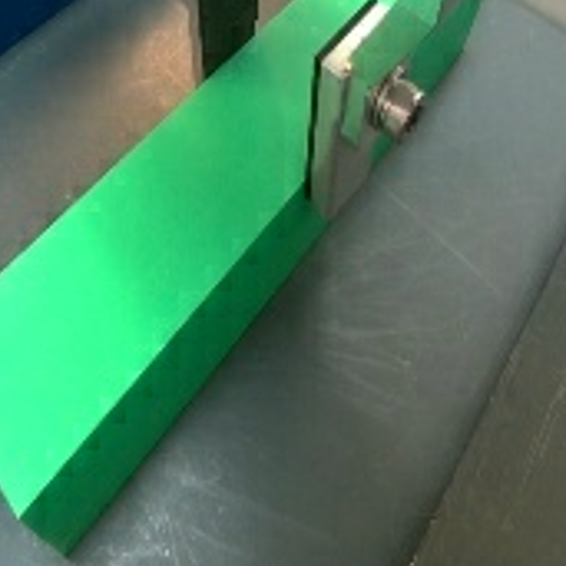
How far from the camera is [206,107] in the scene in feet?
0.50

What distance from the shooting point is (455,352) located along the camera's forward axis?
16.2 cm

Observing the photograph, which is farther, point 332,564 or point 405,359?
point 405,359

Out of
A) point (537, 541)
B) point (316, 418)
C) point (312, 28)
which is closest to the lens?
point (537, 541)

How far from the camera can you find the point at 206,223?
139mm

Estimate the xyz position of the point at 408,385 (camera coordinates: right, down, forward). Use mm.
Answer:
(37, 22, 156)

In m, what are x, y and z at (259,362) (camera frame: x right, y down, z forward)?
(-0.007, 0.017, 0.153)

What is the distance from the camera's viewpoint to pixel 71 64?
0.19 meters

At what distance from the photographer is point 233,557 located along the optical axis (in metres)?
0.13

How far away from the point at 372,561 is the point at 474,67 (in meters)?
0.15

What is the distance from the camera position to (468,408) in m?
0.16

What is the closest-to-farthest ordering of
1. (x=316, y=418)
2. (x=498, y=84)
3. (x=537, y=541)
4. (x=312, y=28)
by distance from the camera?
(x=537, y=541), (x=316, y=418), (x=312, y=28), (x=498, y=84)

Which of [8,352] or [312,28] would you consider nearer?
[8,352]

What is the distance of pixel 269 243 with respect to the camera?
0.15m

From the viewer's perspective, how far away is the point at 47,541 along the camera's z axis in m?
0.12

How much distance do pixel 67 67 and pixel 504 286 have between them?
0.17 metres

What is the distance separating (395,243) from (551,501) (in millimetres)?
74

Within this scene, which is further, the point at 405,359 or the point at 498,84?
the point at 498,84

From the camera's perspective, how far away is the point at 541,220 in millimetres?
185

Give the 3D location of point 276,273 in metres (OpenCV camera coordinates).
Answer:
(-0.002, -0.002, 0.158)

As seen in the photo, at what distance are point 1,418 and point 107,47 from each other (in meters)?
0.12

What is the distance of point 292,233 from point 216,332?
0.03m

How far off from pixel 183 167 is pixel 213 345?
3.9cm
